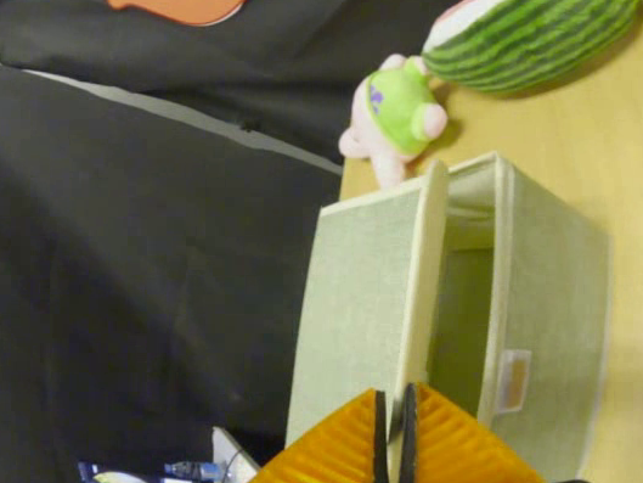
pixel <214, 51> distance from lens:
71cm.
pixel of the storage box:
<551, 299>
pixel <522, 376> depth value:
19cm.
